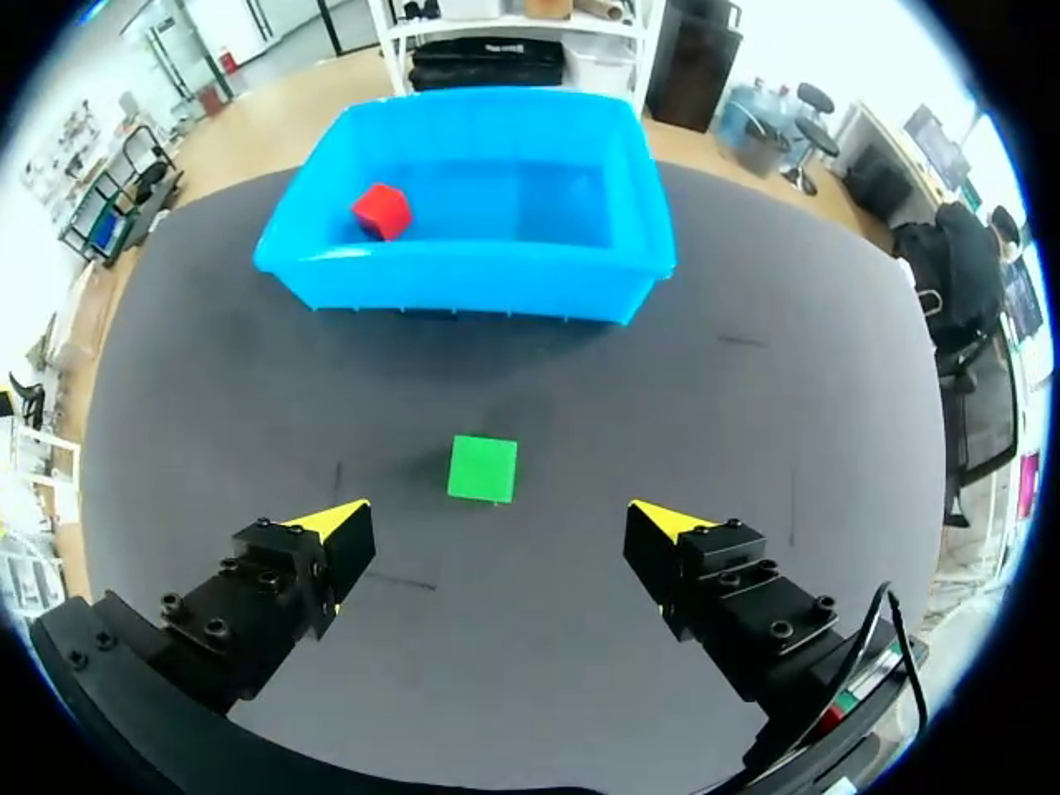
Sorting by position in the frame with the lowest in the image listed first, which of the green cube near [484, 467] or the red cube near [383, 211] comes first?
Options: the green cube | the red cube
the green cube
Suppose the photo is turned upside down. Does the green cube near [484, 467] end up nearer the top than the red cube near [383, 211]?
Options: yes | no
yes
